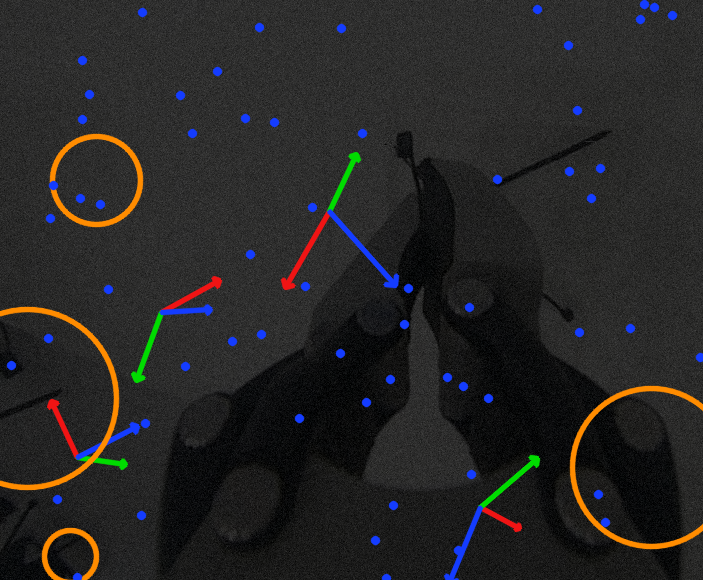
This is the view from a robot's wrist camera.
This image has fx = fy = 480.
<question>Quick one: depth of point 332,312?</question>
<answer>roughly 0.082 m</answer>
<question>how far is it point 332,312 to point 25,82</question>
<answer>roughly 0.302 m</answer>
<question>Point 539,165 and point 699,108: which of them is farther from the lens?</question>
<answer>point 539,165</answer>
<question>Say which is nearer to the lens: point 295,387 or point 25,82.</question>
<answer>point 295,387</answer>
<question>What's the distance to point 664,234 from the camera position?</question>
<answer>roughly 0.138 m</answer>
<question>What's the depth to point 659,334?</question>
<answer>roughly 0.159 m</answer>
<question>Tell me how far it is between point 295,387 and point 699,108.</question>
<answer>roughly 0.139 m</answer>
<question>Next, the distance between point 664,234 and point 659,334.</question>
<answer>roughly 0.042 m</answer>
